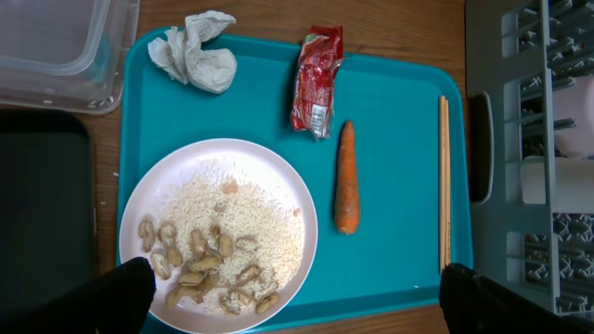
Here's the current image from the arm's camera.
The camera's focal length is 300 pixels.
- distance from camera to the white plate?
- 0.312 metres
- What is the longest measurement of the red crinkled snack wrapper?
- 0.116 metres
